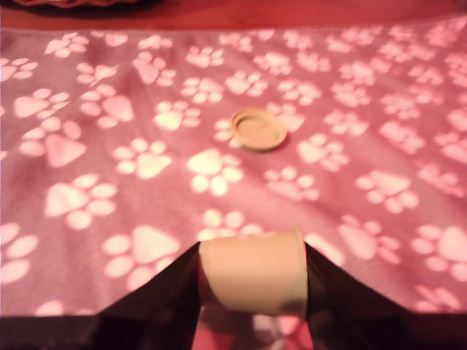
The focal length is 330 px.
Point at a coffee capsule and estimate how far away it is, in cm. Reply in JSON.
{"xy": [253, 271], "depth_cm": 11.1}
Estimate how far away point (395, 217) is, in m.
0.186
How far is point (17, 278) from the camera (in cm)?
13.3
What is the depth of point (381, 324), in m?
0.061
